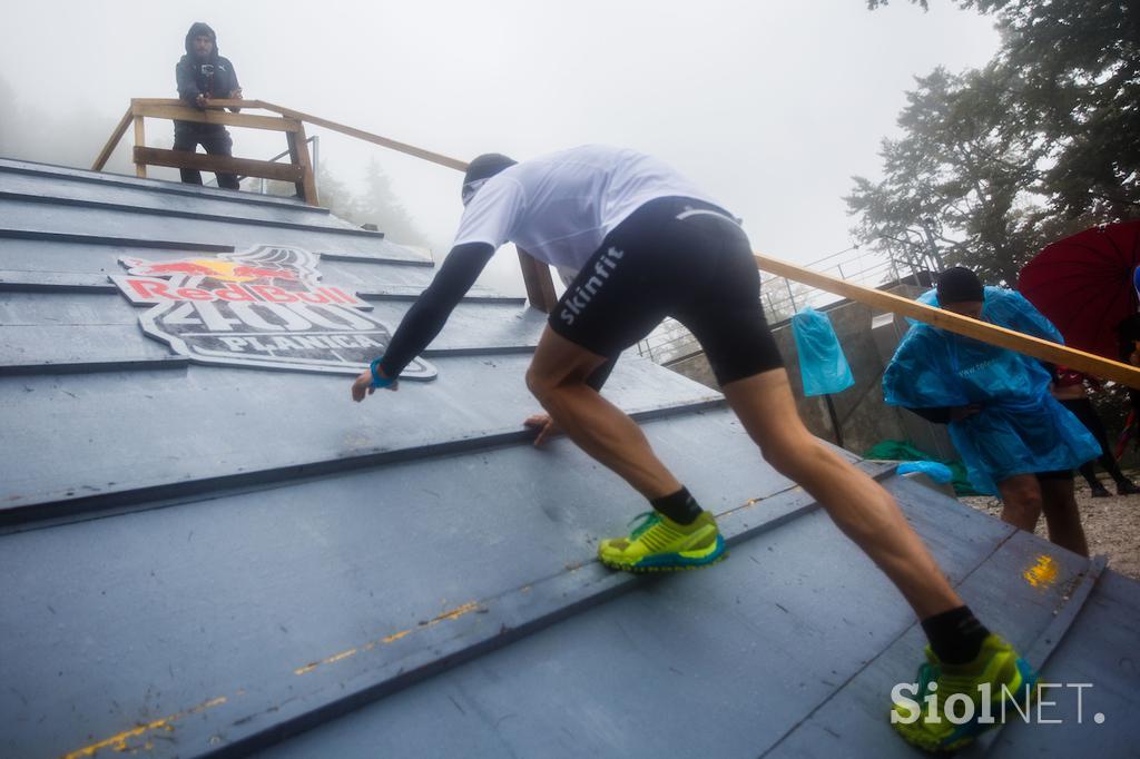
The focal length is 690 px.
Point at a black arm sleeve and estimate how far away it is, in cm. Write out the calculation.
Location: (435, 305)
Opposite edges: (384, 375), (482, 243)
Span in the image = √((482 − 384)² + (375 − 243)²) = 164 px
True span ≈ 32.1 cm
Distance = focal length × true span ÷ span in the image = 690 × 32.1 ÷ 164 = 135.1 cm
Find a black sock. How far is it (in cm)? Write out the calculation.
Location: (955, 634)
Opposite edges: (922, 623), (981, 644)
Span in the image = √((981 − 922)² + (644 − 623)²) = 63 px
True span ≈ 9.4 cm
Distance = focal length × true span ÷ span in the image = 690 × 9.4 ÷ 63 = 103.0 cm
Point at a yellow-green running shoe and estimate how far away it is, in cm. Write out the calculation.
Location: (975, 701)
Opposite edges: (896, 729), (1030, 667)
Span in the image = √((1030 − 896)² + (729 − 667)²) = 148 px
True span ≈ 22.5 cm
Distance = focal length × true span ÷ span in the image = 690 × 22.5 ÷ 148 = 104.9 cm
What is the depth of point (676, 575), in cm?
129.4
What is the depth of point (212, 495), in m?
1.19
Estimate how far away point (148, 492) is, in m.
1.14
